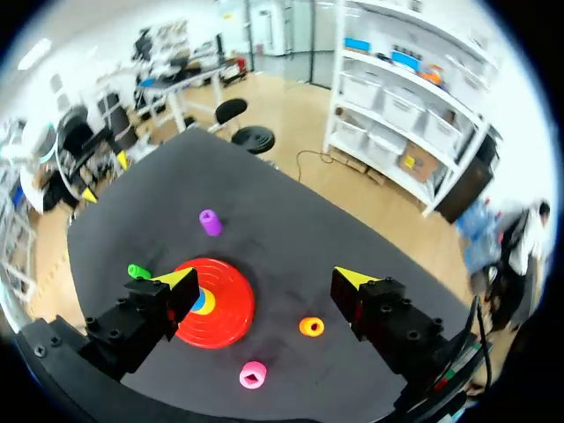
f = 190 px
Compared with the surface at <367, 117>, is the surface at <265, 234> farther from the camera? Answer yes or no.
No
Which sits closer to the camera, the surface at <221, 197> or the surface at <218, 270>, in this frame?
surface at <218, 270>
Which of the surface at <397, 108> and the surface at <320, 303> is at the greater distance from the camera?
surface at <397, 108>
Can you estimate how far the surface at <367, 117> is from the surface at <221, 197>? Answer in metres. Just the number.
1.364
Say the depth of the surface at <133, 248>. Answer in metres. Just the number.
0.351
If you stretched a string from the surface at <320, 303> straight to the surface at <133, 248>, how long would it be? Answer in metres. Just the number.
0.429
